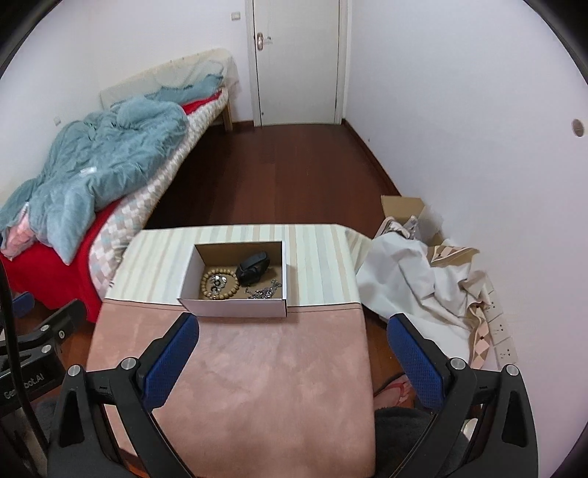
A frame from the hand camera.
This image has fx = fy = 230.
Comparing the surface at (307, 141) and the surface at (330, 255), the smaller distance from the camera belongs to the surface at (330, 255).
The depth of the surface at (280, 128) minus the depth of the surface at (311, 433) comes out to 183 cm.
The surface at (162, 228) is at a depth of 117 cm.
In camera coordinates, the surface at (133, 172) has a depth of 60 cm.
The surface at (364, 384) is at a depth of 31 cm.
The segment joining the surface at (280, 128) and the surface at (364, 384) has a length of 232 cm.
